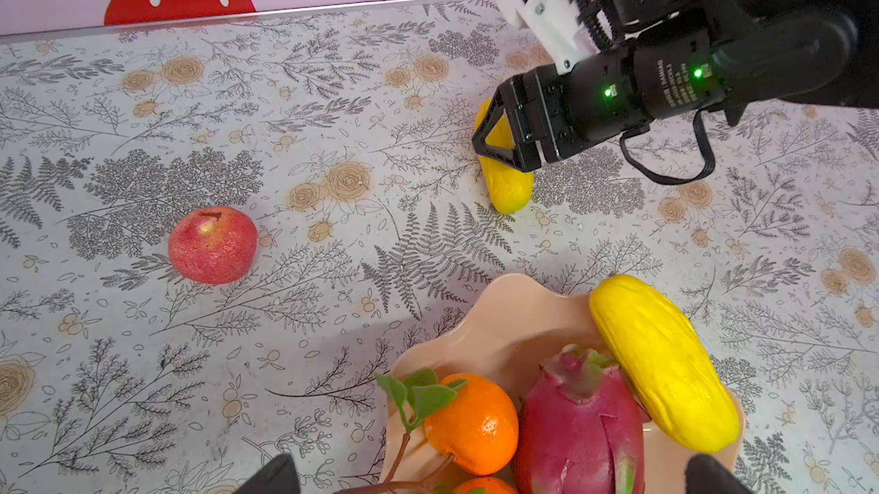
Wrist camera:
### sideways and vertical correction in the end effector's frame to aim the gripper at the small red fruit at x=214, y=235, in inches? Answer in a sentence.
The in-plane displacement from the gripper axis to the small red fruit at x=214, y=235 amounts to 8.2 inches left and 1.6 inches down.

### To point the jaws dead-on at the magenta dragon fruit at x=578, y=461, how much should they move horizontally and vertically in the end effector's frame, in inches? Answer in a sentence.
Aligning the claw with the magenta dragon fruit at x=578, y=461 in gripper coordinates takes 1.8 inches right and 4.5 inches down.

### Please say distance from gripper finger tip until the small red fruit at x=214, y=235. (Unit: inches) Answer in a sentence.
The separation between the fingertips and the small red fruit at x=214, y=235 measures 11.8 inches.

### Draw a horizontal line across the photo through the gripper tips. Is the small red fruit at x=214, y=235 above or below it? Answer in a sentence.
In the photo, the small red fruit at x=214, y=235 is above the gripper tips.

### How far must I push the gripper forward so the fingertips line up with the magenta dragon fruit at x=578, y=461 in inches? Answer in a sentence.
The forward offset of the magenta dragon fruit at x=578, y=461 from the gripper's fingertips along the gripper's pointing direction is 3.4 inches.

